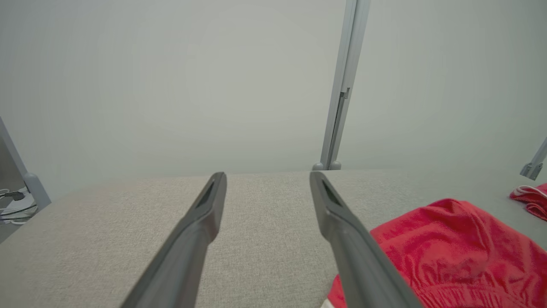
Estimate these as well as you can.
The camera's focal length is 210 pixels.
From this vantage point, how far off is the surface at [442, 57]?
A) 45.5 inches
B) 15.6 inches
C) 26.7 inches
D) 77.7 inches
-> C) 26.7 inches
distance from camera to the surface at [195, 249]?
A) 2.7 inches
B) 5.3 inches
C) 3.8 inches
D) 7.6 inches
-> A) 2.7 inches
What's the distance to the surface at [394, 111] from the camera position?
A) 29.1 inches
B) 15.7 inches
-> A) 29.1 inches
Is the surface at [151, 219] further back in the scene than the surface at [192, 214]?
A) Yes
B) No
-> A) Yes
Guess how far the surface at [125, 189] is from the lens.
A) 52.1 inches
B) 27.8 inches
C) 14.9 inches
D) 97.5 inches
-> C) 14.9 inches
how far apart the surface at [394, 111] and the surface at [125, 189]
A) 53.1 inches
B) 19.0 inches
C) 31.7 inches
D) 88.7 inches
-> C) 31.7 inches
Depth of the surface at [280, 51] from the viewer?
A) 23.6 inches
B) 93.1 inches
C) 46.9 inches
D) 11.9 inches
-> A) 23.6 inches
